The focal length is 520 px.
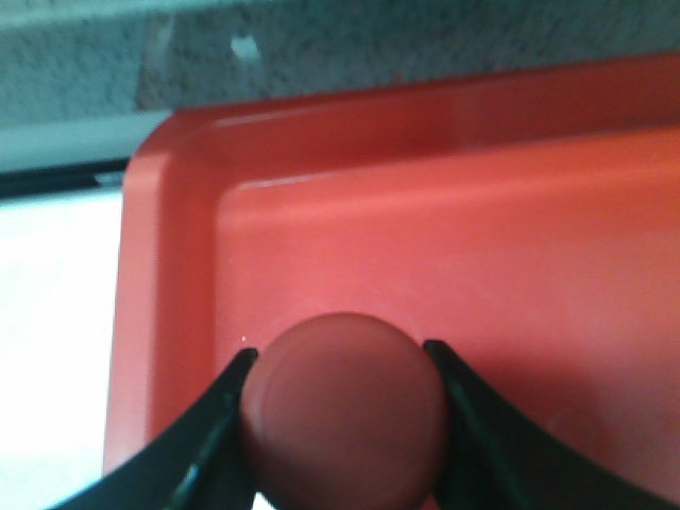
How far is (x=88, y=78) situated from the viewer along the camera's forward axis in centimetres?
15.1

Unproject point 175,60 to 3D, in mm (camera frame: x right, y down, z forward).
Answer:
(-44, -50, 145)

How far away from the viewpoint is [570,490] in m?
0.06

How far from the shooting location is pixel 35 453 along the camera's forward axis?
17.5 cm

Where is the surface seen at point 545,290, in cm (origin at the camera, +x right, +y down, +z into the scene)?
(7.0, 1.6, 17.7)

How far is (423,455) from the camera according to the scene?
0.274 feet

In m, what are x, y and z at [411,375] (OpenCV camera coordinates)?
(0.013, 0.023, 0.090)

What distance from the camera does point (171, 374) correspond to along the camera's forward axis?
0.16m

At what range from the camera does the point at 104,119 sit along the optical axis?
0.17 metres

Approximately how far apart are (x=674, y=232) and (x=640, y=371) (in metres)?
0.05

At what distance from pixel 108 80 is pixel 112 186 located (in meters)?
0.07

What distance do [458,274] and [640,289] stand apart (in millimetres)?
59

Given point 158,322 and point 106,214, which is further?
point 106,214

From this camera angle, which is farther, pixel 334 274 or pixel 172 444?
pixel 334 274

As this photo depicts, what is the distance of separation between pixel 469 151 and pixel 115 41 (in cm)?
12.5

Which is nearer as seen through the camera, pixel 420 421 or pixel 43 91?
pixel 420 421

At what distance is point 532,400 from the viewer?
16.4 cm

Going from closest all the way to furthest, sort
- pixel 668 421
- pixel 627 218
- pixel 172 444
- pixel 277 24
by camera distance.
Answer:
pixel 172 444, pixel 277 24, pixel 668 421, pixel 627 218

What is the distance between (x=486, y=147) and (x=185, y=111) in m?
0.11

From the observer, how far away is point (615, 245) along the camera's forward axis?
18.1cm

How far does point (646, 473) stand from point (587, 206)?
0.286 feet

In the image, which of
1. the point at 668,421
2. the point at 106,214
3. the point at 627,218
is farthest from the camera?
the point at 106,214

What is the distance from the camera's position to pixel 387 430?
0.282 ft
